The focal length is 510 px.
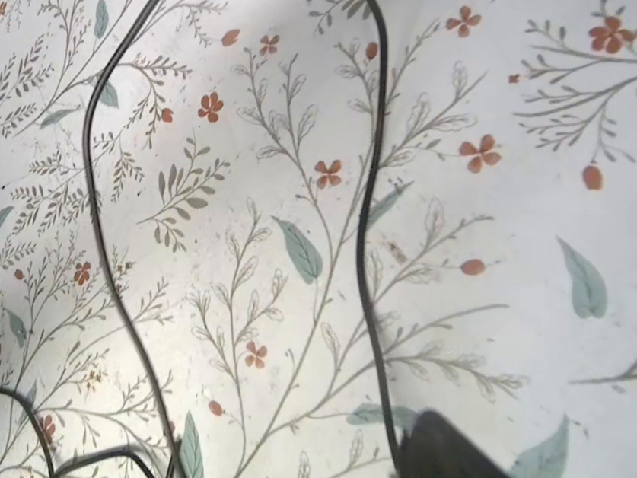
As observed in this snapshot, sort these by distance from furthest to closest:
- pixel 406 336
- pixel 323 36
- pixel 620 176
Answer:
pixel 323 36 > pixel 406 336 > pixel 620 176

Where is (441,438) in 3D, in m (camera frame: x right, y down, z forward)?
(0.018, 0.029, 0.096)

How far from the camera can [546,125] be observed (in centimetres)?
22.1

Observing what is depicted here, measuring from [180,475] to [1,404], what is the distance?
14.8 centimetres

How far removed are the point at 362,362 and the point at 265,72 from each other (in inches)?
5.51

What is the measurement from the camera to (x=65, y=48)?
332mm

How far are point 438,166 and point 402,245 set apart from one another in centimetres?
3.5

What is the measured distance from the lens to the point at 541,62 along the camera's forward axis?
22.2 centimetres

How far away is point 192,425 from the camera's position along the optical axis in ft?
0.870

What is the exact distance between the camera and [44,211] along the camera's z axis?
32.3cm

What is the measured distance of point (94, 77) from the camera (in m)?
0.317

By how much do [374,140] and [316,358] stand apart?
0.095 m

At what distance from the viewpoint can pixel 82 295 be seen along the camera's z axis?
0.301 meters

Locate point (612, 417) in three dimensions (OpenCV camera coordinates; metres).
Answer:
(0.089, 0.050, 0.209)

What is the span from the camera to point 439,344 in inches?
8.98

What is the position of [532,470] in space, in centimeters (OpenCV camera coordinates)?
(6.7, 7.0, 21.5)

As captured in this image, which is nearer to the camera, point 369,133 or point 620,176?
point 620,176

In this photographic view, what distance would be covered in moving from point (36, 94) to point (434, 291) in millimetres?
301

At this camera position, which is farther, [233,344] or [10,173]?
[10,173]

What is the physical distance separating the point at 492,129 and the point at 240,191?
0.116m

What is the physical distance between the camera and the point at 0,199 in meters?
0.343

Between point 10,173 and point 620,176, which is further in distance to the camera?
point 10,173

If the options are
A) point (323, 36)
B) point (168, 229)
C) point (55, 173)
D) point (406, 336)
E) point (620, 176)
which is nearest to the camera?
point (620, 176)
